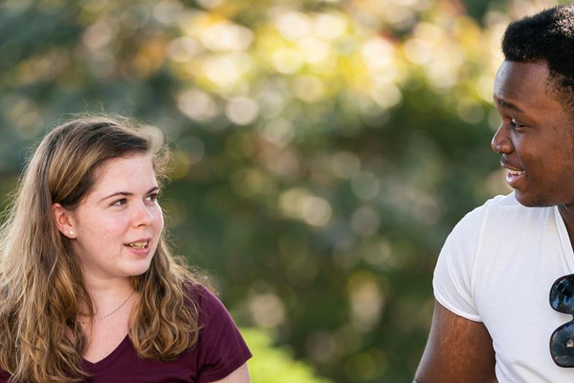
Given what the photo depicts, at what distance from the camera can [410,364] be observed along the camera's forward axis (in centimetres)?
1322

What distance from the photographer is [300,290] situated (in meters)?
13.4

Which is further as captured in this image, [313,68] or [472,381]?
[313,68]

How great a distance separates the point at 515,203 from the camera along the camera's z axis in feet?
17.5

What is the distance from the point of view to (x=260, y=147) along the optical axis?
12602mm

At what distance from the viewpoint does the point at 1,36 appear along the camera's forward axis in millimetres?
13103

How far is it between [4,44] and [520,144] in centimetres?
870

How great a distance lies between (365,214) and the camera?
40.5 ft

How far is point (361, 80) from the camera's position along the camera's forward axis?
1216 cm

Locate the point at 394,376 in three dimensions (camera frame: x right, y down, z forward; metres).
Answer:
(0.69, 1.18, 13.04)

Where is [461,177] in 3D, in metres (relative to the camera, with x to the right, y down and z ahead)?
(1.10, -0.09, 12.80)

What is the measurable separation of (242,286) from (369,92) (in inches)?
58.9

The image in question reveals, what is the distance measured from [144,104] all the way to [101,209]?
6.69 metres

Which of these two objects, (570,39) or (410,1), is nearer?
(570,39)

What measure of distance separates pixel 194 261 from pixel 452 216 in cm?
173

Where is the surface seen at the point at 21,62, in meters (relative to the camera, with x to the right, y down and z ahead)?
(-1.72, -0.84, 13.18)

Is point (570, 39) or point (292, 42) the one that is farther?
point (292, 42)

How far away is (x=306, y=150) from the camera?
1236cm

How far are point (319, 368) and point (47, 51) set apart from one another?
2.75m

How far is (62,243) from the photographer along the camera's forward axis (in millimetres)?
5469

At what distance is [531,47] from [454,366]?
1.02 m
